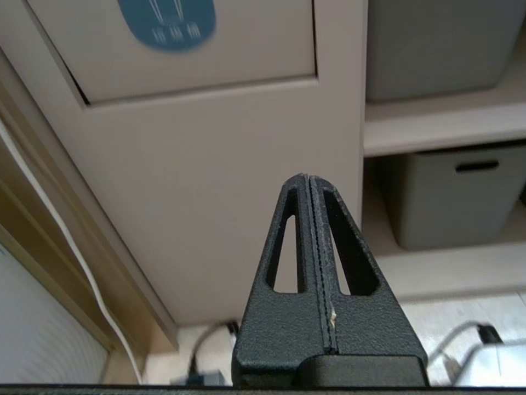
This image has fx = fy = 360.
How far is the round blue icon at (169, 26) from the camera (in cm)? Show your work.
Real size ≈ 9.3 cm
Edges: (128, 26), (215, 26)
Apparent size = 215 - 128 = 87 px
Distance from the camera = focal length * real size / apparent size = 360 * 9.3 / 87 = 38.5 cm
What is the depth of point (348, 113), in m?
0.456
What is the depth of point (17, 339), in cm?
49.6
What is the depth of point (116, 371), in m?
0.709
